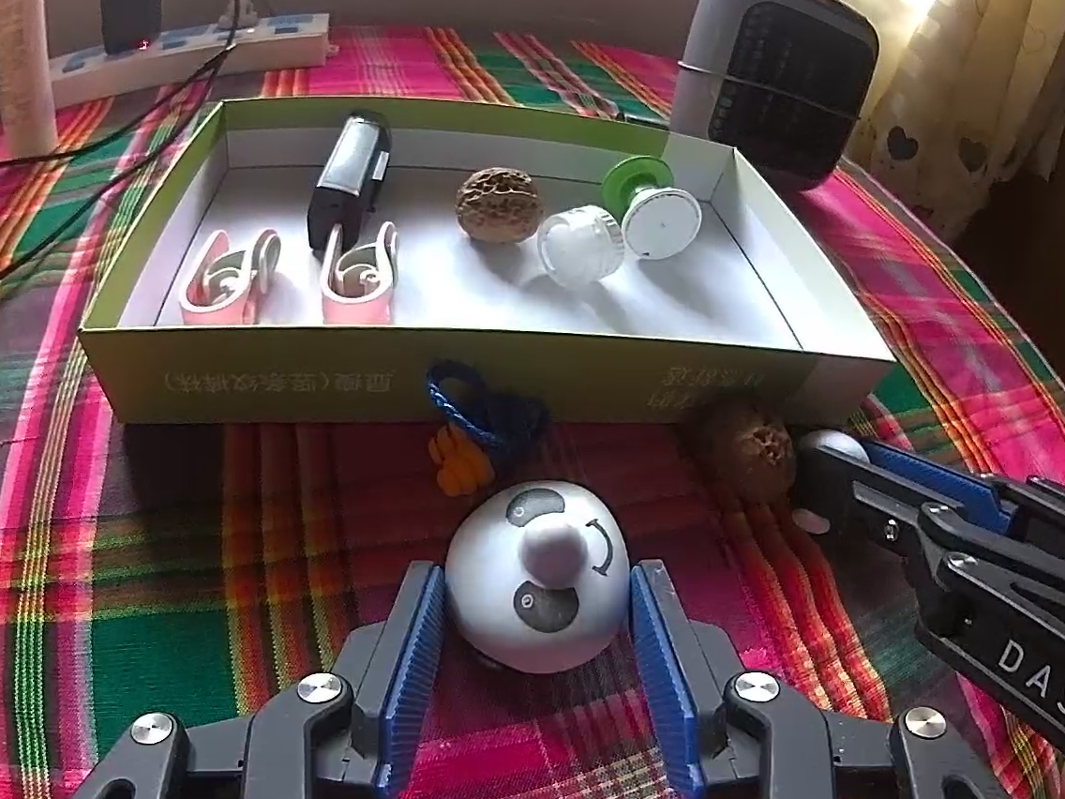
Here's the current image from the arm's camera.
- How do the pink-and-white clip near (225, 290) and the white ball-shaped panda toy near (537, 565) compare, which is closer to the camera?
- The white ball-shaped panda toy
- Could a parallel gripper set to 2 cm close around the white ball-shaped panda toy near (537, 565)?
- No
